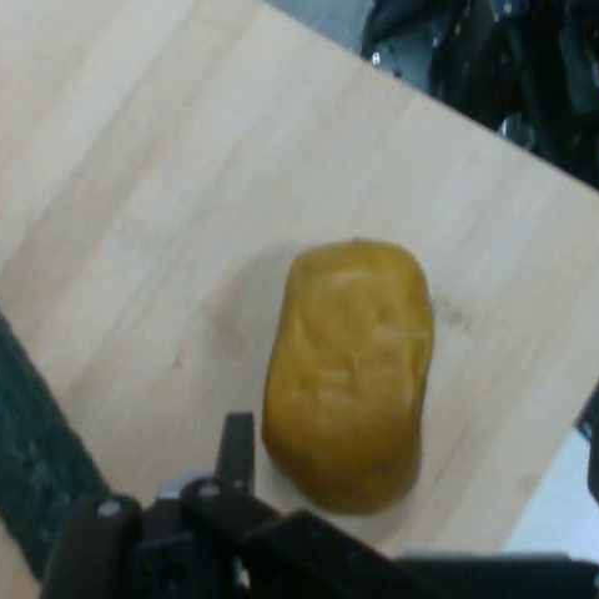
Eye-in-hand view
real length of the brownish-yellow potato at pixel (352,372)? Answer in cm. Just the number.
=> 9.0
Planning a pinch grasp on the brownish-yellow potato at pixel (352,372): how wide is it? Answer in cm. Just the number.
=> 5.0
The board at pixel (144,189) or the brownish-yellow potato at pixel (352,372), which one's closer?
=> brownish-yellow potato
